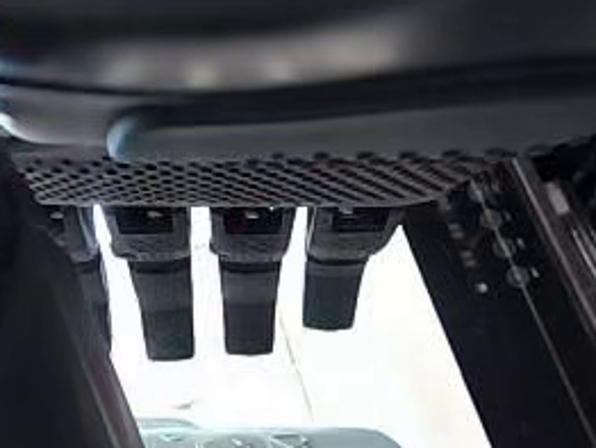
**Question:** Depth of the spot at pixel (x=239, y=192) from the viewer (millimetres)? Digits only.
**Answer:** 90

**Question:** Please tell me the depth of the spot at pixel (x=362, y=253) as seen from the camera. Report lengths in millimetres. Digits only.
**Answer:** 147

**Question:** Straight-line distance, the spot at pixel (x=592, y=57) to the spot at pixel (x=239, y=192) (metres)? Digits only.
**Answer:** 0.044

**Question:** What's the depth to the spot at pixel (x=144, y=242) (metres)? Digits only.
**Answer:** 0.128

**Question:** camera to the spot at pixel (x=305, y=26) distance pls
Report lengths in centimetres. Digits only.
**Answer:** 5.6

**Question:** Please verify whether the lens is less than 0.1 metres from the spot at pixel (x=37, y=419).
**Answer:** yes

